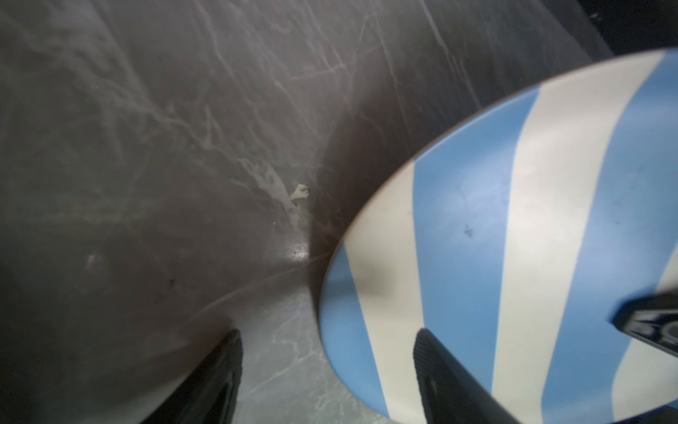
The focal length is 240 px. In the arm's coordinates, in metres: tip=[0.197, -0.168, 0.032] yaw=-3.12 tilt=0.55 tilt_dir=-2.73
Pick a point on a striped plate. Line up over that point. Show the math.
Striped plate: at (519, 230)
Going straight down, the gripper lands at: (315, 318)
Error right in the image ≈ 0.073 m
Error up in the image ≈ 0.039 m
Image right, in the arm's axes = (cos(yaw), sin(yaw)) = (cos(-3.12), sin(-3.12)) = (-1.000, -0.022)
Image up, in the arm's axes = (-sin(yaw), cos(yaw)) = (0.022, -1.000)
Move = error right × image right + error up × image up = 0.073 × (-1.000, -0.022) + 0.039 × (0.022, -1.000) = (-0.072, -0.041) m
Goal = tip + move = (0.197, -0.168) + (-0.072, -0.041) = (0.125, -0.209) m
Distance to move = √((-0.072)² + (-0.041)²) = 0.083 m
Lined up before the move (within 0.02 m)? 0.083 ≥ 0.02, so no
